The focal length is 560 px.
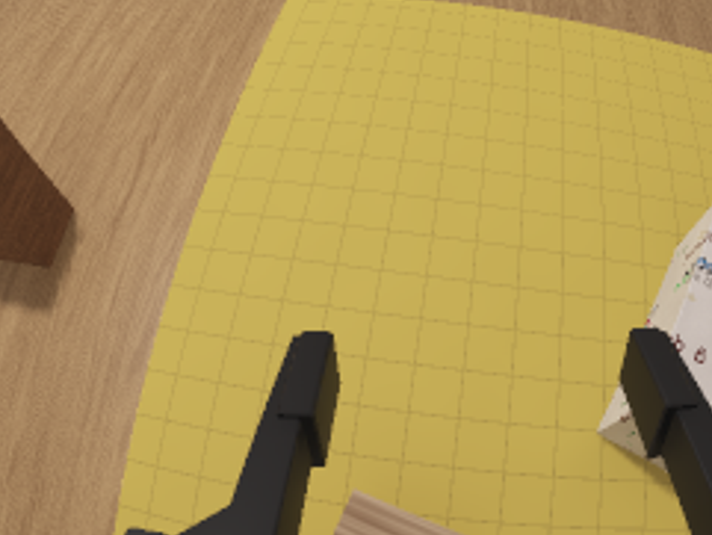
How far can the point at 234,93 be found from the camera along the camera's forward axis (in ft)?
5.12

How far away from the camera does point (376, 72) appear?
391 mm

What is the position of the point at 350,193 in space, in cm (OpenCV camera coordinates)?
(-0.4, -4.6, 34.6)

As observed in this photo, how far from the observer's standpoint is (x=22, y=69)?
175.5cm

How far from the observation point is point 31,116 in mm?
1629

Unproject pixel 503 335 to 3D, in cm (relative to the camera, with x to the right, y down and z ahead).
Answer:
(8.1, 3.8, 29.7)

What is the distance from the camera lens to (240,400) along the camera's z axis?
0.965 ft

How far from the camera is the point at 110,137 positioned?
153.6cm

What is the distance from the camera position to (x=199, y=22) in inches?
68.30

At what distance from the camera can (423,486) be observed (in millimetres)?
266

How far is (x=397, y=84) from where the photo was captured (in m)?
0.39

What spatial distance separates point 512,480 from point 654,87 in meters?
0.31

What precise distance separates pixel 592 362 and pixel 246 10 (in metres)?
1.80

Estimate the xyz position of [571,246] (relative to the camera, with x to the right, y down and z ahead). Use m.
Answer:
(0.129, -0.013, 0.317)
